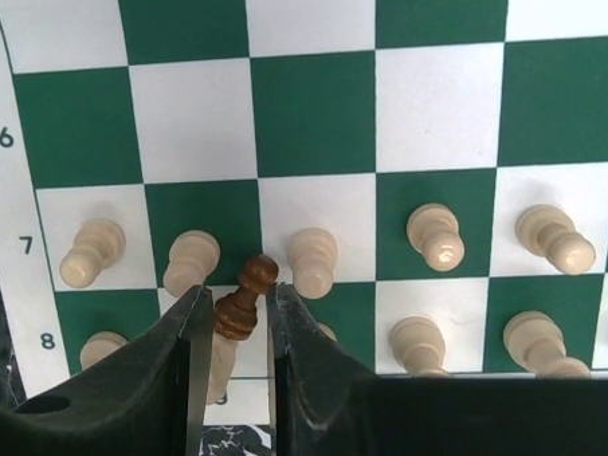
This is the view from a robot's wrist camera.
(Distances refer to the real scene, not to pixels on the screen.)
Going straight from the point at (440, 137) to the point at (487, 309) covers 0.061 meters.
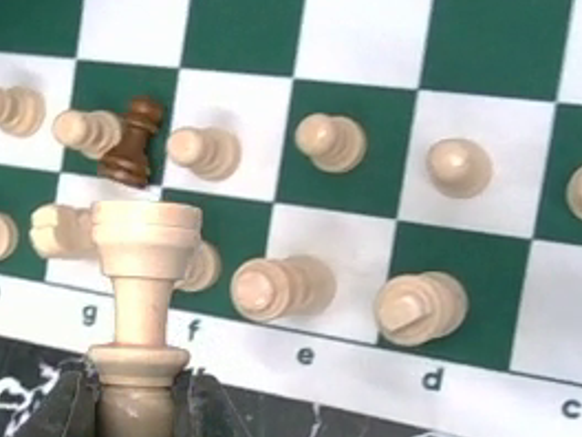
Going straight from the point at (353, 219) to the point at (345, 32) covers 0.054 meters.
